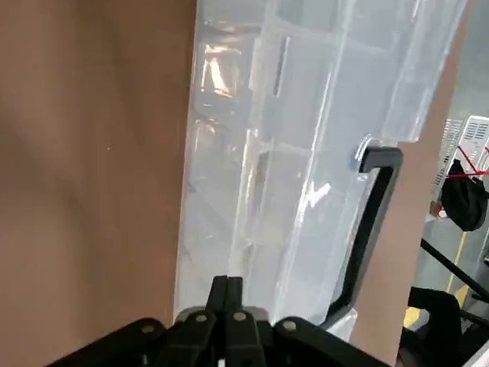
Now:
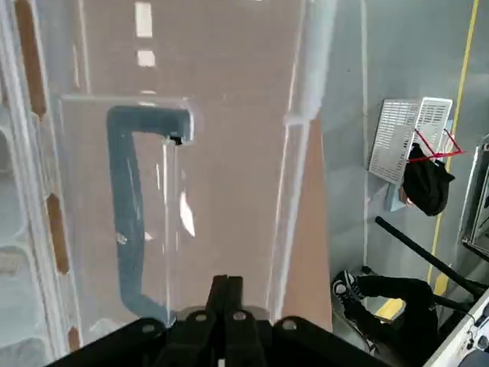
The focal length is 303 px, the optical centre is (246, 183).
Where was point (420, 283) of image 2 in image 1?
[447, 296]
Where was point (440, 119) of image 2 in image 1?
[481, 137]
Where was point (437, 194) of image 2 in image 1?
[475, 211]
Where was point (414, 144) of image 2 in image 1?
[455, 160]
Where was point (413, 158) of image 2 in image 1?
[453, 173]
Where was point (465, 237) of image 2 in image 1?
[487, 256]
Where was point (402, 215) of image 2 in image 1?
[428, 227]
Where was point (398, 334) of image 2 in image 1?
[422, 343]
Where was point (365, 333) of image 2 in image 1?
hidden
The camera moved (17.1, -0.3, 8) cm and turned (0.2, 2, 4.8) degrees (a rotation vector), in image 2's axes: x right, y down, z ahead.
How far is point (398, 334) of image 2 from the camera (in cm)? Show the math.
In image 1: (422, 343)
Lens distortion: small
With the camera's turn undone = (422, 343) rotated by (-0.2, -2, -4.8) degrees = (421, 327)
Shift in x = 421 − 398 = 23 px
Pixels from centre = 421 − 246 = 175 px
Depth = (focal length × move right − pixels from centre × move ahead) ÷ shift = (303 × 17.1 − 175 × 8) ÷ 23 = (5181.3 − 1400) ÷ 23 = 3781.3 ÷ 23 = 164.4 cm
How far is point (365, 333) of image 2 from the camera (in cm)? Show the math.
In image 1: hidden, so can't triangulate
Depth by eye ≈ 175.3 cm
